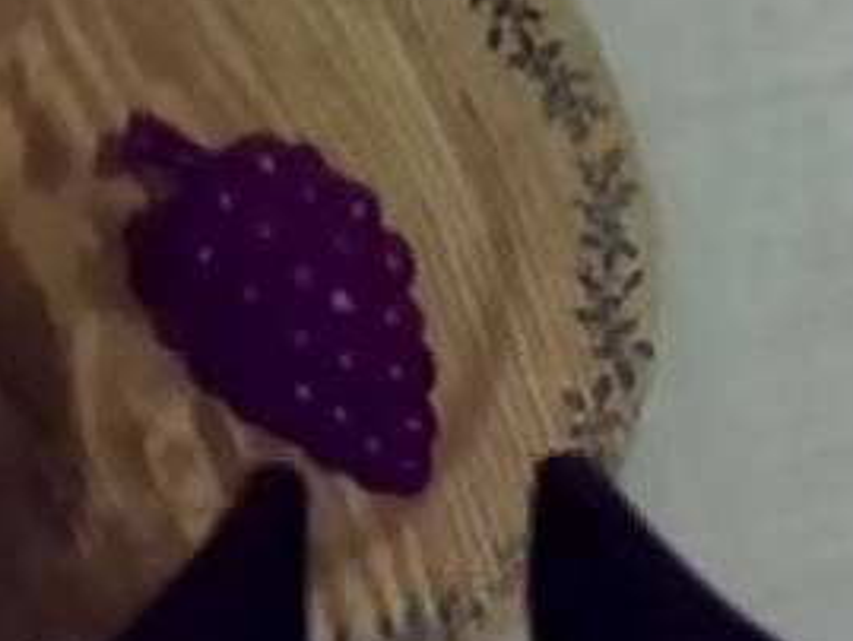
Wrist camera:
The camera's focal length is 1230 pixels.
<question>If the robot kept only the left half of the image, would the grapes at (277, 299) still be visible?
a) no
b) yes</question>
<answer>b) yes</answer>
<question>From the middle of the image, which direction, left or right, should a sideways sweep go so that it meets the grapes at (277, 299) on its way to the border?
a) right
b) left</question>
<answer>b) left</answer>
